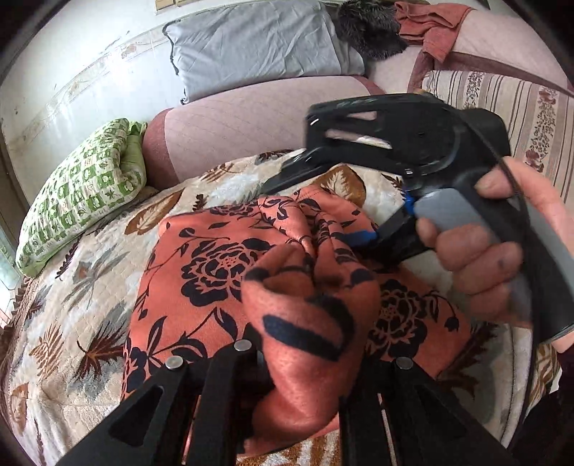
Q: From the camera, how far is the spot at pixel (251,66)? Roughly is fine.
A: 51 centimetres
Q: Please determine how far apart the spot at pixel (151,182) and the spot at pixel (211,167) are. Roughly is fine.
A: 19 centimetres
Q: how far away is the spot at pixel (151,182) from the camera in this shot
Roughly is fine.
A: 52 centimetres
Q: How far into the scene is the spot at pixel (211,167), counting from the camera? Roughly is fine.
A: 53 centimetres
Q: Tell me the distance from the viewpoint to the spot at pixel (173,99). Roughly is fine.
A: 60 centimetres
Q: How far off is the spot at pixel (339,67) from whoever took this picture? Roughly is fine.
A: 54 centimetres
